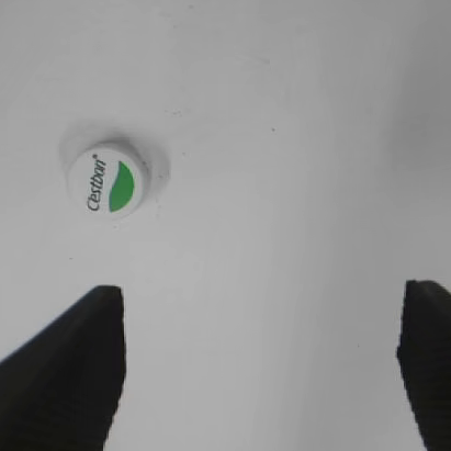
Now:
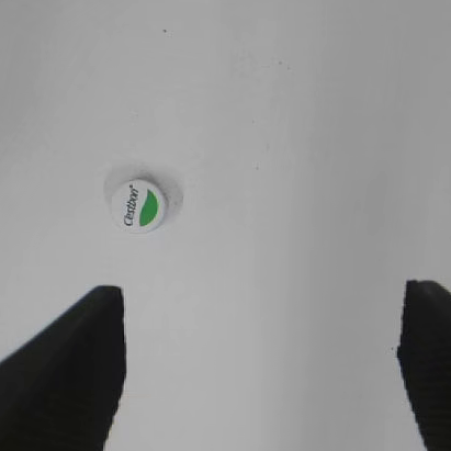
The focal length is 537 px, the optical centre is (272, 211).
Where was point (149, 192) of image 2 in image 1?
[121, 164]
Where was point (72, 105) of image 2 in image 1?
[5, 37]
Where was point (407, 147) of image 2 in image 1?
out of view
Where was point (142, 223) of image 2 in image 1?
[112, 206]
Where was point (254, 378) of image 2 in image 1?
[263, 393]
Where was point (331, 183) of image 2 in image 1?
[372, 151]
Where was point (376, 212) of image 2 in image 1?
[431, 190]
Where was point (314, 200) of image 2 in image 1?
[347, 174]
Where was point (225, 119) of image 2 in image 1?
[226, 58]
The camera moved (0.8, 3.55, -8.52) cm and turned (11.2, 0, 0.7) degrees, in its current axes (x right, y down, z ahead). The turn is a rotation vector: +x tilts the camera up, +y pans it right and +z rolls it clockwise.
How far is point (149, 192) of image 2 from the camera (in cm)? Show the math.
Same point in image 1: (121, 164)
Lens distortion: small
Without the rotation = (121, 164) rotated by (-11.2, 0, -0.7) degrees = (121, 271)
Shift in y = 271 - 192 = 79 px
Pixels from centre = 271 - 211 = 60 px
Depth = (focal length × move down - pixels from centre × move ahead) / shift = (537 × 3.55 - 60 × (-8.52)) / 79 = (1906.35 - (-511.2)) / 79 = 2417.55 / 79 = 30.6 cm
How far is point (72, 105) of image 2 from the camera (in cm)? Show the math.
Same point in image 1: (5, 37)
Lens distortion: small
Without the rotation = (5, 37) rotated by (-11.2, 0, -0.7) degrees = (15, 150)
Shift in x = 15 - 72 = -57 px
Pixels from centre = 15 - 272 = -257 px
Depth = (focal length × move right - pixels from centre × move ahead) / shift = (537 × 0.8 - (-257) × (-8.52)) / (-57) = (429.6 - 2189.64) / (-57) = -1760.04 / (-57) = 30.9 cm
